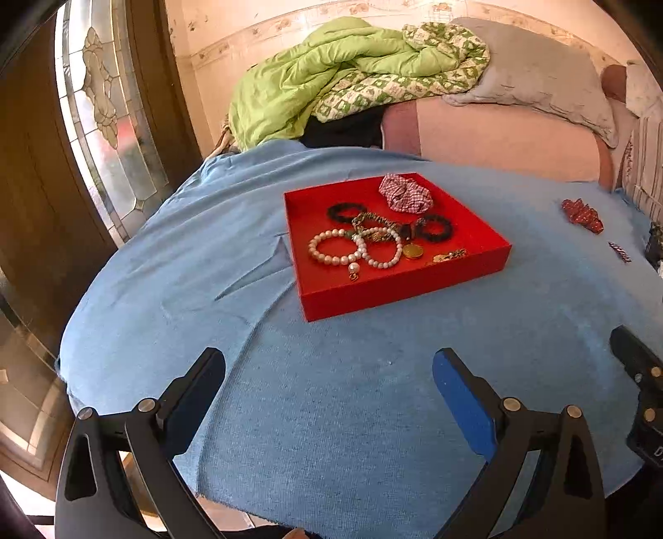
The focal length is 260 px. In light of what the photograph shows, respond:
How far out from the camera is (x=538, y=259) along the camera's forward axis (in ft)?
0.832

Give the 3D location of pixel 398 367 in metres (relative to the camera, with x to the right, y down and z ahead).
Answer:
(0.054, 0.071, 0.187)

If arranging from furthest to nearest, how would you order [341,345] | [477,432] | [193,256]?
[193,256]
[341,345]
[477,432]

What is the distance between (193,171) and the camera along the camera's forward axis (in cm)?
100.3

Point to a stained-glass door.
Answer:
(108, 107)

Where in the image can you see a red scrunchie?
[581, 212]

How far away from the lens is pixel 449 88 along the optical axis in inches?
19.27

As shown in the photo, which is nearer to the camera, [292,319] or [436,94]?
[292,319]

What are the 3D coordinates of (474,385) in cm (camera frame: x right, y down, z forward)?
(5.2, 3.9, 7.4)

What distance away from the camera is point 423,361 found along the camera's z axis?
18.6 cm

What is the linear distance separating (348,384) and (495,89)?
0.758 m

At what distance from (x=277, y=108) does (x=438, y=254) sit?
60.7 centimetres

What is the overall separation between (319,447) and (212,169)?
74.0cm

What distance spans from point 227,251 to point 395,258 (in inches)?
8.99

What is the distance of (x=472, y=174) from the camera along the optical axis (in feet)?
1.592

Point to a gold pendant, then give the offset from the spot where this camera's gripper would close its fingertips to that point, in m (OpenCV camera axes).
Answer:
(414, 251), offset (0.099, -0.065, 0.156)

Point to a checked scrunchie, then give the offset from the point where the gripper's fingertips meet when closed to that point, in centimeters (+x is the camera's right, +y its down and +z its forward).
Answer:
(403, 193), offset (11.2, -16.1, 22.7)

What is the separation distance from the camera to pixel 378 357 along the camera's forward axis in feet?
0.643

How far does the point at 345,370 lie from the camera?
19.0cm

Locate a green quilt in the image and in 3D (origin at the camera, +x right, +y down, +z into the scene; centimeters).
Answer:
[331, 78], at (0.6, -60.0, 59.9)

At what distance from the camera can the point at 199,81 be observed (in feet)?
2.704

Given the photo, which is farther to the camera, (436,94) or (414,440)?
(436,94)

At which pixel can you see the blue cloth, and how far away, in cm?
[373, 414], 16.0 cm
